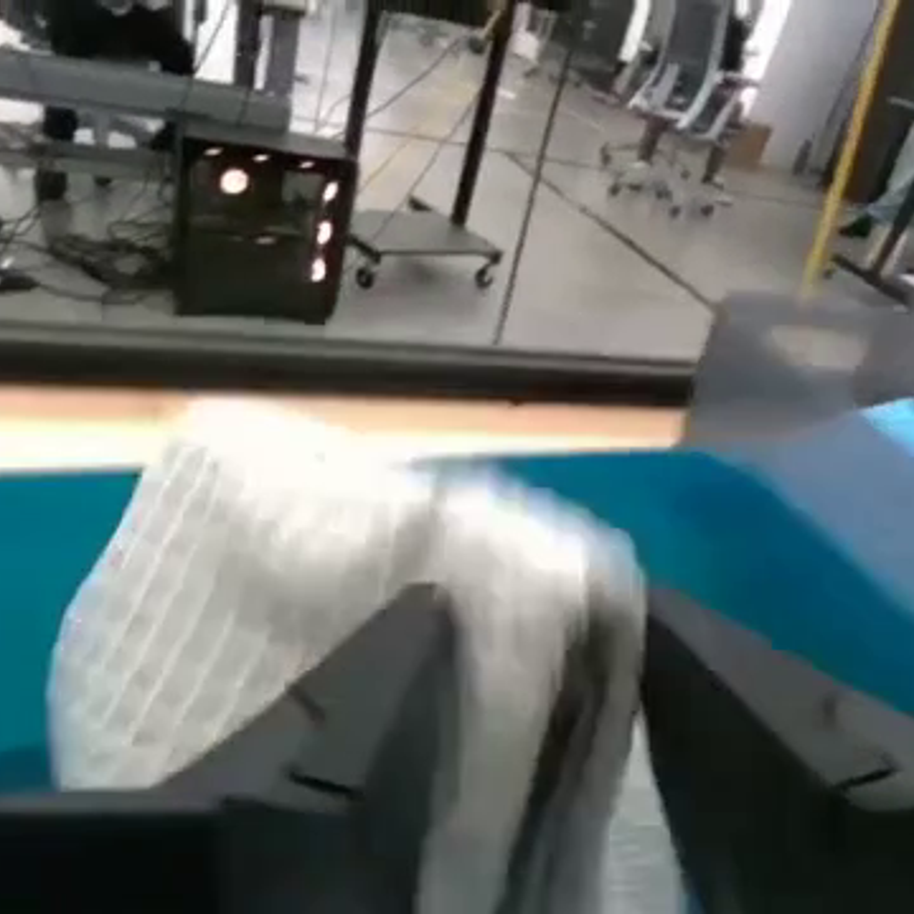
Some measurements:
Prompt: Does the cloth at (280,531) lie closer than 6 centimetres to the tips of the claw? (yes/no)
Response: Yes.

